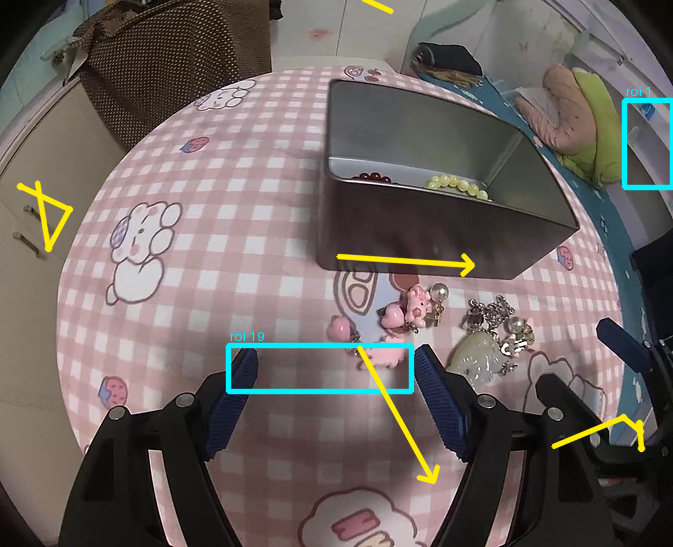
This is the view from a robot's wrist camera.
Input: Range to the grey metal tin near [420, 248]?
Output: 12.3 cm
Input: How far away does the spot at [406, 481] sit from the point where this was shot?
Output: 10.3 cm
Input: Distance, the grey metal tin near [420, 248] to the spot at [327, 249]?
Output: 4.6 cm
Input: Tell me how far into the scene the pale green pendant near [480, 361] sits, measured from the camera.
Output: 12.7 cm
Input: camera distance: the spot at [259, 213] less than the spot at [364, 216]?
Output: no
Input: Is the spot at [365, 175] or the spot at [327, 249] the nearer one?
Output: the spot at [327, 249]
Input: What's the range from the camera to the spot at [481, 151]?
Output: 16.1 cm
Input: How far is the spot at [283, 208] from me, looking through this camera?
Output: 16.0 cm
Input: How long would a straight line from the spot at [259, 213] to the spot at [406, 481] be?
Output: 17.8 cm
